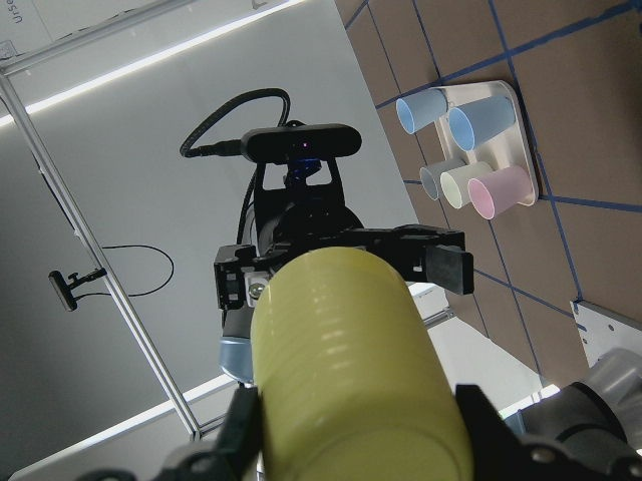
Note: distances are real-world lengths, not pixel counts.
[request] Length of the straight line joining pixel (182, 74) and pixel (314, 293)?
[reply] Looks like 1823 mm.
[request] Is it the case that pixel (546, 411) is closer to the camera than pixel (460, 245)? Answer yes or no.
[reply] No.
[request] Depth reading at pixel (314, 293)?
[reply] 158 mm.
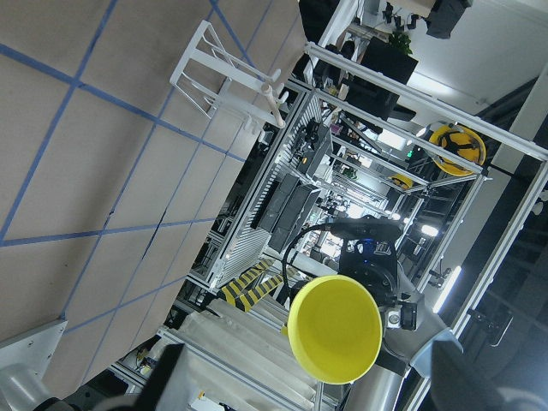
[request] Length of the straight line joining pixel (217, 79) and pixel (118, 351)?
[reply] Looks like 868 mm.
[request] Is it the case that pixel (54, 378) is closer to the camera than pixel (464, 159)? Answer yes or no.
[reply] Yes.
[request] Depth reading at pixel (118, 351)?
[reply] 1206 mm.
